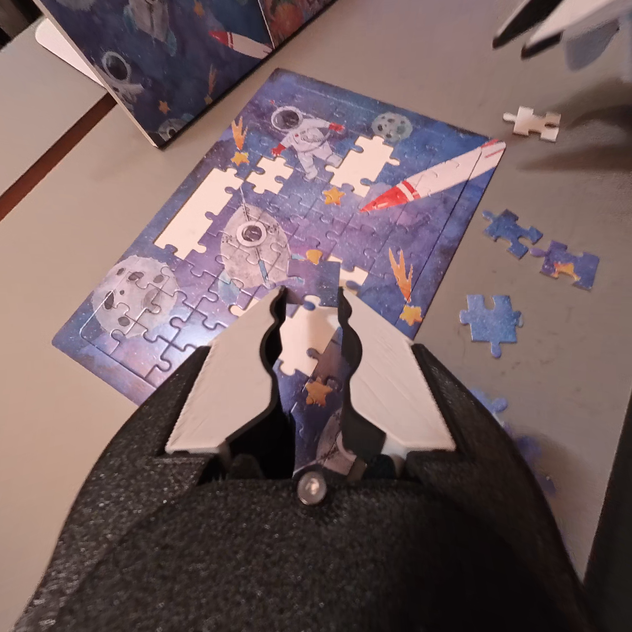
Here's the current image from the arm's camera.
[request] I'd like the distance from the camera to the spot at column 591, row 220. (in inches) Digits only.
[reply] 7.4
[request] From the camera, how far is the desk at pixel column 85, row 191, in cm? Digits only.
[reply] 22.2
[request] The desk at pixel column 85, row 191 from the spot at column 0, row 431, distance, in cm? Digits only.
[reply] 18.6
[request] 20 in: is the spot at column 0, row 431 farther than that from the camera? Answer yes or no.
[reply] No.
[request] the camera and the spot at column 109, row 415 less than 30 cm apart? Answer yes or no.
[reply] Yes.
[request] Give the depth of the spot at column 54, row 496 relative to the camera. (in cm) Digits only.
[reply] 15.7
